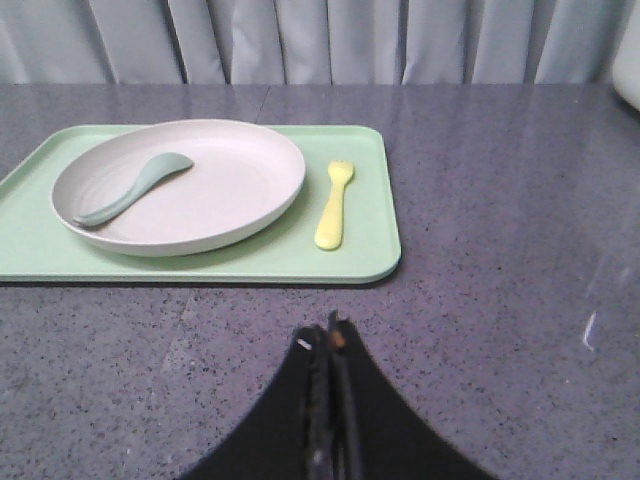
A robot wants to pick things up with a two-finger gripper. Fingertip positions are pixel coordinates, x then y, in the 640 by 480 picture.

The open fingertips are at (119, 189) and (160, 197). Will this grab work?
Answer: Yes

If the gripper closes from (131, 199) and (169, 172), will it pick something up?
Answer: No

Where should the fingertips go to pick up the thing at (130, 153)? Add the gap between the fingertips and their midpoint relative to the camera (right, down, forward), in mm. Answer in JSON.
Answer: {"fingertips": [[126, 181], [176, 188]], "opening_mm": 57, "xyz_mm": [-163, -43, 487]}

